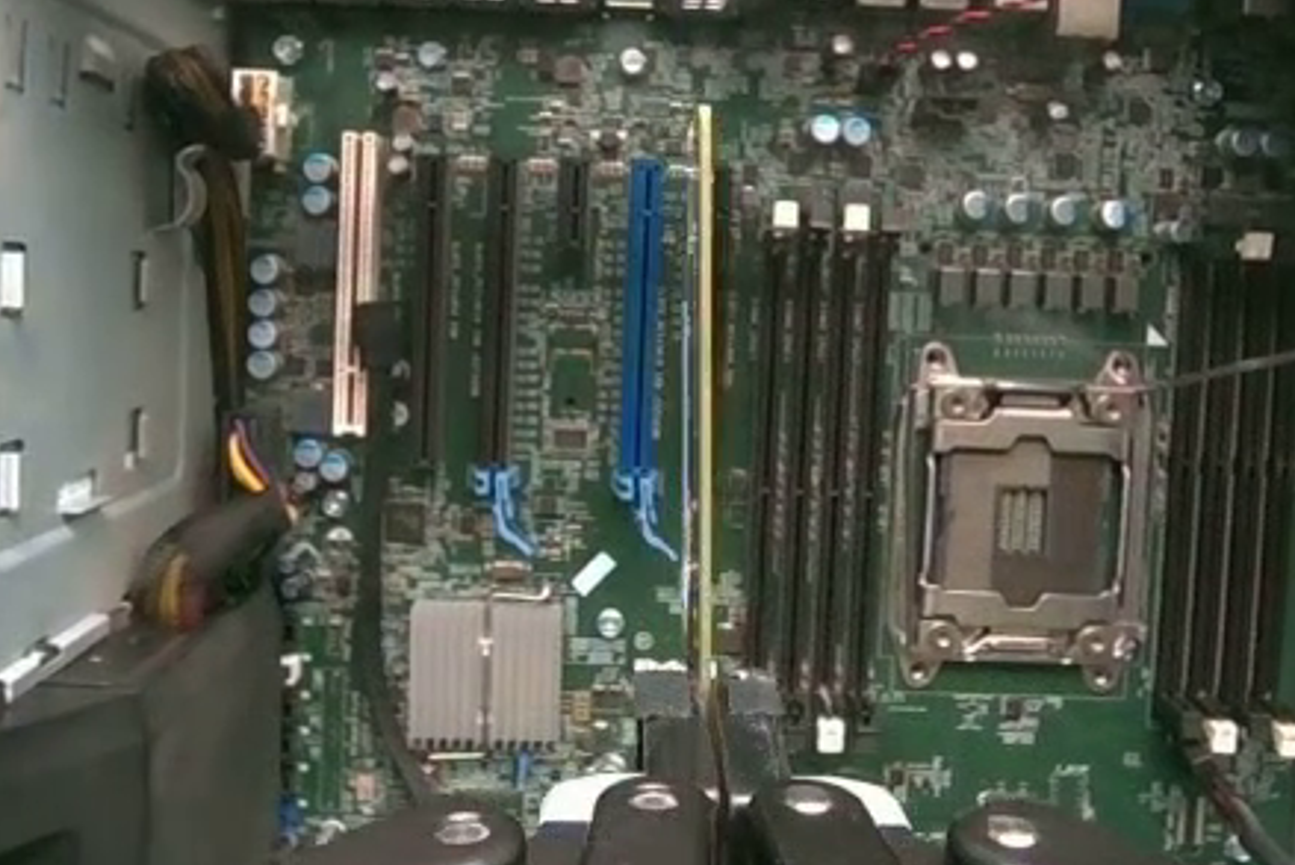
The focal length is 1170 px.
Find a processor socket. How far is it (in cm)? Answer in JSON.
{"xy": [1019, 515], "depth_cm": 34.4}
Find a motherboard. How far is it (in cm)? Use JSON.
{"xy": [842, 355], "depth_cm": 34.2}
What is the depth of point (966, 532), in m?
0.344
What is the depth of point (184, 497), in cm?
31.3
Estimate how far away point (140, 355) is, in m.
0.284
